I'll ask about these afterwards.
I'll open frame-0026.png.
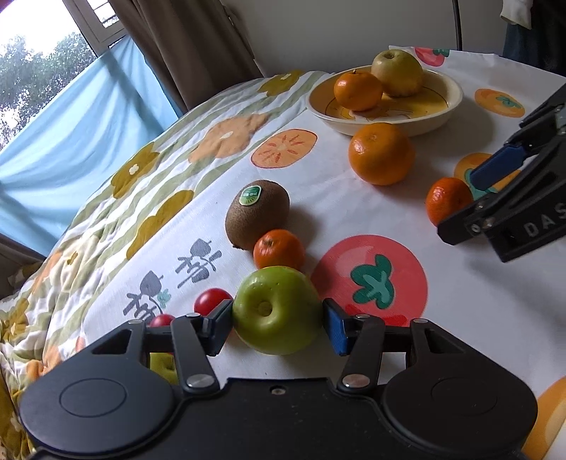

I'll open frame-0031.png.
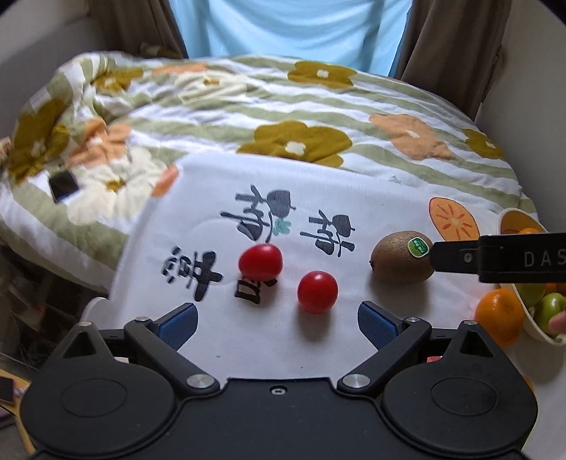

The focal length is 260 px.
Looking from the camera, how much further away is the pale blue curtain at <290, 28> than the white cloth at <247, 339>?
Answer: The depth of the pale blue curtain at <290, 28> exceeds that of the white cloth at <247, 339> by 0.850 m.
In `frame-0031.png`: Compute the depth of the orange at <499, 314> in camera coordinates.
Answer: Along the camera's viewing axis, the orange at <499, 314> is 0.166 m out.
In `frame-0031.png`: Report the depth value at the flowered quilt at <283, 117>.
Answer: From the lens, the flowered quilt at <283, 117> is about 0.702 m away.
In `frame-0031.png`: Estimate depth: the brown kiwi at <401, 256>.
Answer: In camera coordinates, the brown kiwi at <401, 256> has a depth of 0.201 m.
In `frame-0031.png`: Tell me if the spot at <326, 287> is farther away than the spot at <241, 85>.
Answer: Nope
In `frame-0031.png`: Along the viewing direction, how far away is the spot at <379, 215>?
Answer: The depth of the spot at <379, 215> is 0.267 m.
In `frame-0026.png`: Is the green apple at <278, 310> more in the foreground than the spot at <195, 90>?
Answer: Yep
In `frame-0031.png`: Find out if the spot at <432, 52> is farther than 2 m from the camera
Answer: Nope
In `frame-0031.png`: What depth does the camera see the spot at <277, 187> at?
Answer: The photo places the spot at <277, 187> at a depth of 0.278 m.
